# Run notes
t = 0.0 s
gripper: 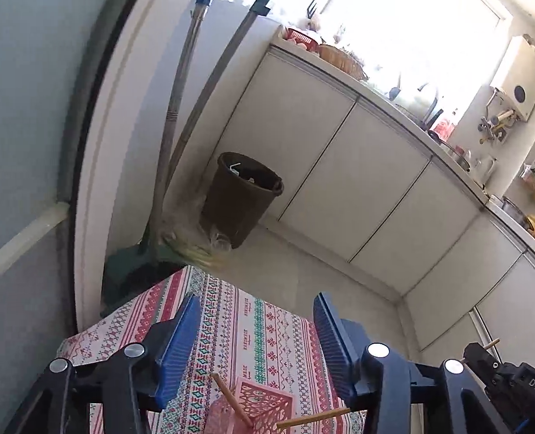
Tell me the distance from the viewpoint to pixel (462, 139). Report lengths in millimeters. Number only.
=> 1354
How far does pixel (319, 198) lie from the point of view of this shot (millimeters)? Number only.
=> 1147
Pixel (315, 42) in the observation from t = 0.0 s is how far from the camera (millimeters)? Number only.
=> 967
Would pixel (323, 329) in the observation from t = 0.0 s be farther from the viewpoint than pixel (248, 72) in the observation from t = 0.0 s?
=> No
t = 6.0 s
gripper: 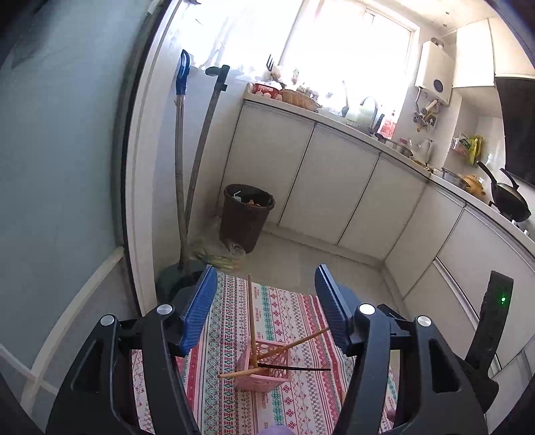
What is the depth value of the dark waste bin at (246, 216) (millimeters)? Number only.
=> 951
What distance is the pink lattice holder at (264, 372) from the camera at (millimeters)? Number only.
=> 311
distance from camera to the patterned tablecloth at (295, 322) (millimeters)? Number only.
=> 473
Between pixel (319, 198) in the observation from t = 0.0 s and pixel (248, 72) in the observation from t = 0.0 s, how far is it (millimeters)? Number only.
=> 604
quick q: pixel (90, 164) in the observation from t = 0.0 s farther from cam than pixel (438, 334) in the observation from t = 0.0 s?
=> No
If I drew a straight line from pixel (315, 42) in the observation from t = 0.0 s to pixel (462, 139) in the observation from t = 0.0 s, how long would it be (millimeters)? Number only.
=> 1147
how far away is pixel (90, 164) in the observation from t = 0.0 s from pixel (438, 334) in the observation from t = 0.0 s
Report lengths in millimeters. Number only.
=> 1274
